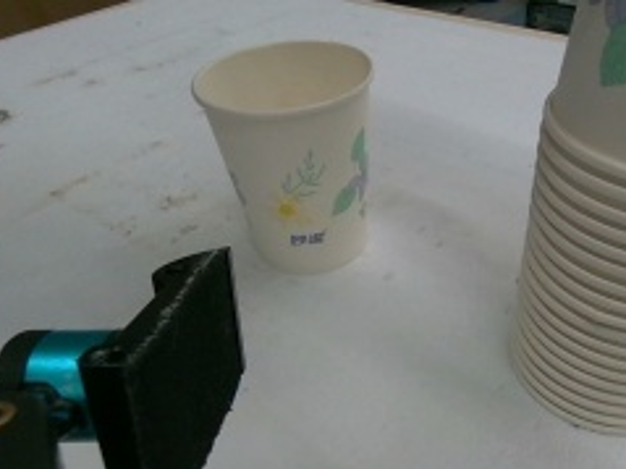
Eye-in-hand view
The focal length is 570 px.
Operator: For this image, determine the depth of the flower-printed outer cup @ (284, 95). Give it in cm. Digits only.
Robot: 25.5
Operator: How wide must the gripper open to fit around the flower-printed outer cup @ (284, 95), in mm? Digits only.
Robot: 57
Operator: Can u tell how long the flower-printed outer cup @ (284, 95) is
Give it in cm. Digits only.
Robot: 9.8
